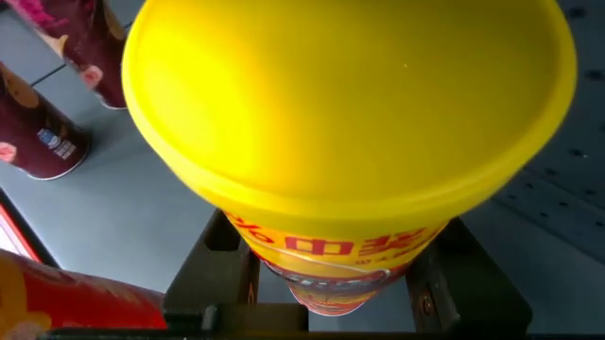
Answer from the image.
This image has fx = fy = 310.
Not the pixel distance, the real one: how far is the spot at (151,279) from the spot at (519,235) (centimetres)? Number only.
30.5
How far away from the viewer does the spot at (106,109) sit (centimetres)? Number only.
35.0
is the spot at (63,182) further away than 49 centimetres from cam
no
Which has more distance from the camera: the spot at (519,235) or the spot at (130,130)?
spot at (130,130)
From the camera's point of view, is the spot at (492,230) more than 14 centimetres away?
yes
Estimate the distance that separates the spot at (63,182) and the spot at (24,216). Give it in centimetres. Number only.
4.3
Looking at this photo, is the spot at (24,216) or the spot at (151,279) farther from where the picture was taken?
spot at (24,216)
